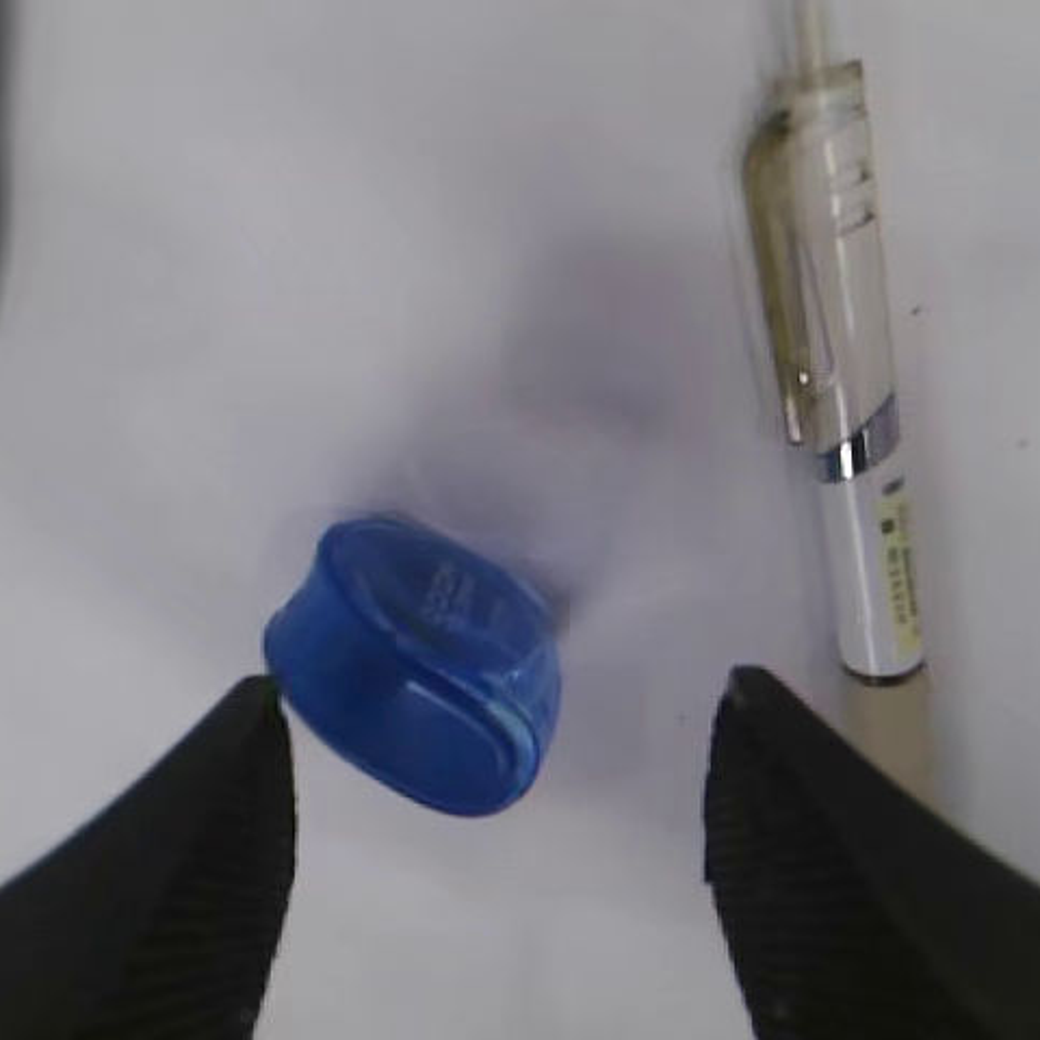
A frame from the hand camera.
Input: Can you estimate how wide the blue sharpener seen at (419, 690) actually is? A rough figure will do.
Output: approx. 4 centimetres
